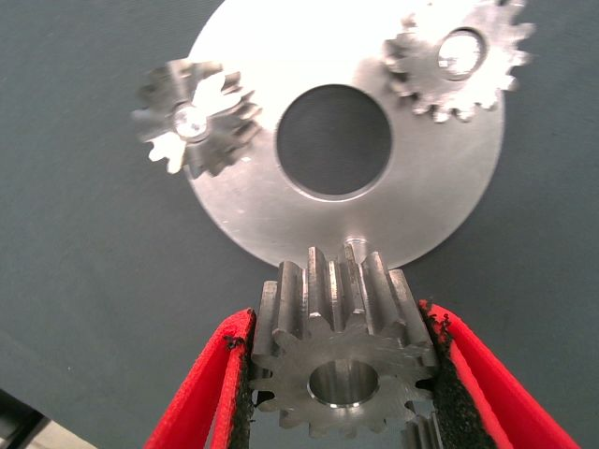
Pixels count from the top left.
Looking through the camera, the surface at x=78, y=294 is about 22.1 cm away.
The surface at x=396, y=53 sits 11.8 cm from the camera.
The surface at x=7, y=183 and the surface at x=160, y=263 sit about 8.9 cm from each other.
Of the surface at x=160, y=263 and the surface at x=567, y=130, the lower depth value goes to the surface at x=567, y=130.
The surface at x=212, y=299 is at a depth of 21.2 cm.
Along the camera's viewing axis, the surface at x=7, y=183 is 18.9 cm out.
